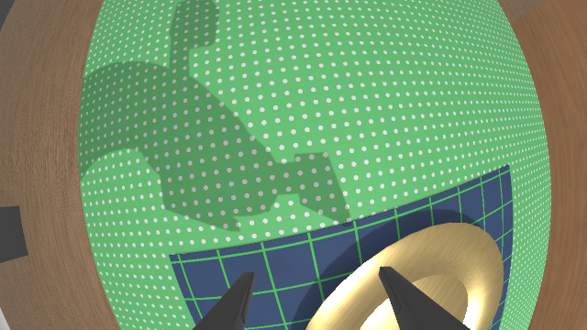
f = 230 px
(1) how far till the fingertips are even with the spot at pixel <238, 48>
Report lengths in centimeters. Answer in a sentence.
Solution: Along the gripper's pointing direction, the spot at pixel <238, 48> lies ahead of the fingertips by 7.1 cm.
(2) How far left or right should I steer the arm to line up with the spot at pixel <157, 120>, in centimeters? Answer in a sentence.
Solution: The lateral shift required before the jaws line up with the spot at pixel <157, 120> is 11.8 cm left.
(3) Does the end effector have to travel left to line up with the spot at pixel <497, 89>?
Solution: No
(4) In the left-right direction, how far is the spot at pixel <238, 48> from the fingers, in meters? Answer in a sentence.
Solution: For the fingers to line up with the spot at pixel <238, 48>, the hand should shift 0.056 m left.
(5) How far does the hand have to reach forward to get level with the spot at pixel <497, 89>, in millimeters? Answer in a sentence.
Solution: The approach-axis offset between the TCP and the spot at pixel <497, 89> is 82 mm.
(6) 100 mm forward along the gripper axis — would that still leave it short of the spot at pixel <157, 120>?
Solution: No
